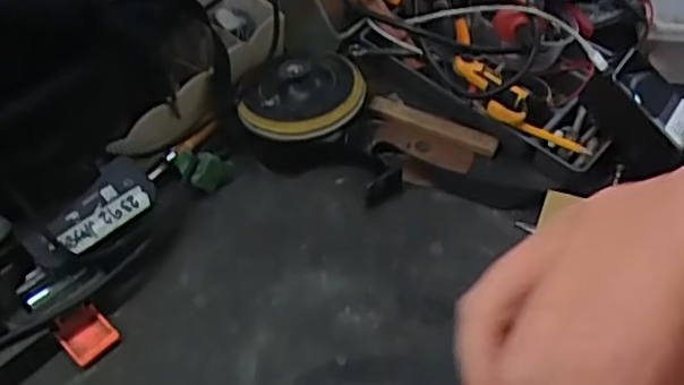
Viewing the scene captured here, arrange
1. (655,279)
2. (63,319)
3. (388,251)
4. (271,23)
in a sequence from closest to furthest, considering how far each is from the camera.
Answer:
(655,279), (63,319), (388,251), (271,23)

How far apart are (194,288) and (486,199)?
27.1 centimetres

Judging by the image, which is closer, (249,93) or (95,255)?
(95,255)

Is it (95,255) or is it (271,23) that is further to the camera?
(271,23)

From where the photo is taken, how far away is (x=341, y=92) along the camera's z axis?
64.2cm

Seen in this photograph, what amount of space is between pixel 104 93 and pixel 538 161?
39.0cm

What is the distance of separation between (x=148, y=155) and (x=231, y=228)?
0.331ft

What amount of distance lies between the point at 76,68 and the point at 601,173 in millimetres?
460

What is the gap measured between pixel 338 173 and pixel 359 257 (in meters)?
0.093

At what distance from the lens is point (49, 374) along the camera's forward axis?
51.9cm

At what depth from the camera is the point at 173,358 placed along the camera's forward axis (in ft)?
1.752

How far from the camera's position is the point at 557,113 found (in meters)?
0.666

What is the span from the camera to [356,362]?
0.543 metres

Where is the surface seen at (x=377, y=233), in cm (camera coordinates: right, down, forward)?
(3.1, 3.6, 61.7)

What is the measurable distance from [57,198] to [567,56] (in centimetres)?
51.5

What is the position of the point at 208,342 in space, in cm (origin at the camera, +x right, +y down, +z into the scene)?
(-10.3, 11.6, 54.5)

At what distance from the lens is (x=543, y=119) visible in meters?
0.666

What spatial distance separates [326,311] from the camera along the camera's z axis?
0.569 metres

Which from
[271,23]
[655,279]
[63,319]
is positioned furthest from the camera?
[271,23]

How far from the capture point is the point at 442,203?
63.6 centimetres

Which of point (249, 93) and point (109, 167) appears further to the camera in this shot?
point (249, 93)

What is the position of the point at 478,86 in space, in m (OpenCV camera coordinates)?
(0.134, -0.104, 0.693)

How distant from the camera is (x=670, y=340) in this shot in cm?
11.8
